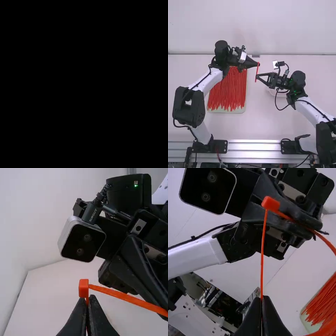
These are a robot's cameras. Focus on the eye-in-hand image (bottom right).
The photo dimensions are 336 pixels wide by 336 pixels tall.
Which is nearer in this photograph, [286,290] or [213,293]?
[286,290]

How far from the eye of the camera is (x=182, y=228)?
78.5cm

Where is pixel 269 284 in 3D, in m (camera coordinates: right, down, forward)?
(0.106, 0.204, 0.847)

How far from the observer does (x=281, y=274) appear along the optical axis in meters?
0.80

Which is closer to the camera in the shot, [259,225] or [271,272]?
[259,225]

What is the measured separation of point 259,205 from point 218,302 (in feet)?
6.23

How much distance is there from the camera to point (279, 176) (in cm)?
13.7

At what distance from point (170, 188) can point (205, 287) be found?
140.5 cm

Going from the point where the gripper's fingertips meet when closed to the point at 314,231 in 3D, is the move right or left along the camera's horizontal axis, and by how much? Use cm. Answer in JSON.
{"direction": "right", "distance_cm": 2.6}

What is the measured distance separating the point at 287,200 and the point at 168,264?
0.27 meters

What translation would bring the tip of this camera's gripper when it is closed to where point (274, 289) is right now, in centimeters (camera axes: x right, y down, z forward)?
(12.0, 17.2, 65.5)

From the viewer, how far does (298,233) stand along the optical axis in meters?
0.07

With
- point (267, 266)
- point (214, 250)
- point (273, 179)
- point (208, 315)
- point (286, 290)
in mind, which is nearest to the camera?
point (273, 179)

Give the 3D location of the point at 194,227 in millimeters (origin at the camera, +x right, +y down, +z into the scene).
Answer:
(-320, -135, 787)

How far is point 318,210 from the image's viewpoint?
0.12 meters

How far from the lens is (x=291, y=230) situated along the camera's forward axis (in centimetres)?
7.1

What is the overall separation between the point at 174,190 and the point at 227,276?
1.799 ft

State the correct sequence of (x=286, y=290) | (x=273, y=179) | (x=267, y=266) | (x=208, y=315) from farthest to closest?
(x=208, y=315) → (x=267, y=266) → (x=286, y=290) → (x=273, y=179)

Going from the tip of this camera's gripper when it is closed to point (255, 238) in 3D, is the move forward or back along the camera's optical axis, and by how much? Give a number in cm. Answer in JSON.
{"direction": "forward", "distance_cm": 5.7}

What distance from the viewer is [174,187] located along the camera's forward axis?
74.1cm

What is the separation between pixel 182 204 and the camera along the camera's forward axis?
759 millimetres

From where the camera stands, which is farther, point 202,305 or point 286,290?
point 202,305

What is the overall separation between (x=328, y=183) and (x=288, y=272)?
2.163 ft

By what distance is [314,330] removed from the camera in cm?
39.3

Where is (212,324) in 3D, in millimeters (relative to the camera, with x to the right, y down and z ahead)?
(-108, 201, 380)

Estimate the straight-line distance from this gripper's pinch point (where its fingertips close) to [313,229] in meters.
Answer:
0.06
